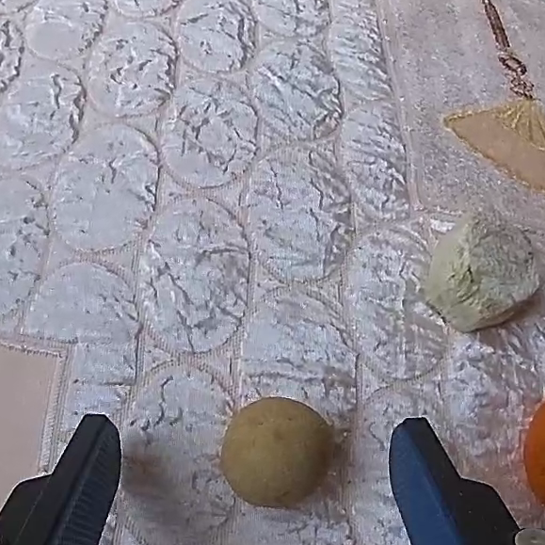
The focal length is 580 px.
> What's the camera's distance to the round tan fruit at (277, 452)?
It's about 11.6 centimetres away.
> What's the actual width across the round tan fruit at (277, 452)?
Something like 2.4 centimetres.
